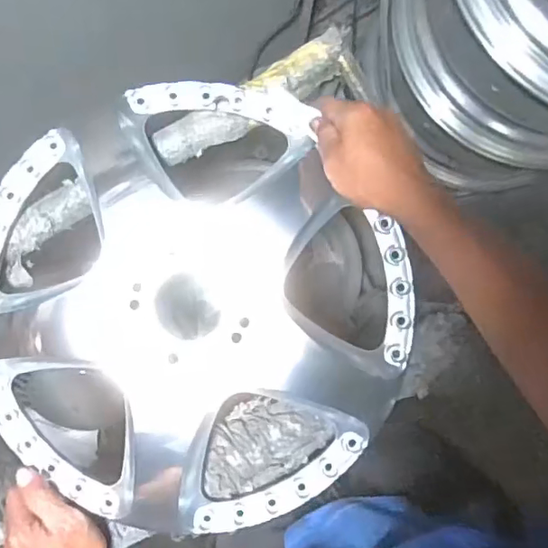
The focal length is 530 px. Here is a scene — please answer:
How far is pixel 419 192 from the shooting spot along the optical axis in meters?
0.416

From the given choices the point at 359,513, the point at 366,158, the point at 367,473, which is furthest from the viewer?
the point at 367,473

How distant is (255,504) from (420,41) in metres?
0.687

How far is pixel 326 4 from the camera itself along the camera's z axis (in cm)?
118.6

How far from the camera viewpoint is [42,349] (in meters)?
0.549

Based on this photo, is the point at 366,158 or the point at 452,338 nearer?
the point at 366,158

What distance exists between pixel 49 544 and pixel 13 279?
26.1cm

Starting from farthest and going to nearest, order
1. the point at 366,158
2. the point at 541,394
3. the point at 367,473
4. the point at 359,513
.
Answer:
the point at 367,473
the point at 359,513
the point at 366,158
the point at 541,394

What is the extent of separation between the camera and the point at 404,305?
0.529 meters

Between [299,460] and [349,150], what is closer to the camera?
[349,150]

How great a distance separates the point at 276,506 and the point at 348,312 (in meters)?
0.519

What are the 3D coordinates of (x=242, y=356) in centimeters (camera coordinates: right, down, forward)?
(-3.1, 8.1, 53.1)

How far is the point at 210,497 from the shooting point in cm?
52.5

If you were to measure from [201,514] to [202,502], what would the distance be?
0.011 metres

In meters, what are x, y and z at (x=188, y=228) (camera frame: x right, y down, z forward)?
(-0.085, -0.045, 0.525)

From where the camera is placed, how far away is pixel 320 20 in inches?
47.04

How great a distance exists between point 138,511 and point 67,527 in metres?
0.080

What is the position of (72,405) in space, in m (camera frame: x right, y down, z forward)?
(-0.344, 0.225, 0.902)

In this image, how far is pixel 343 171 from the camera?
44.5 cm

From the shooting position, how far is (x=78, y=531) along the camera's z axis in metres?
0.483

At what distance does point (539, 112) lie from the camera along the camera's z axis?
728mm

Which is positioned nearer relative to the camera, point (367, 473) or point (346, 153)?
point (346, 153)

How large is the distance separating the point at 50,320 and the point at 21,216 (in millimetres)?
111
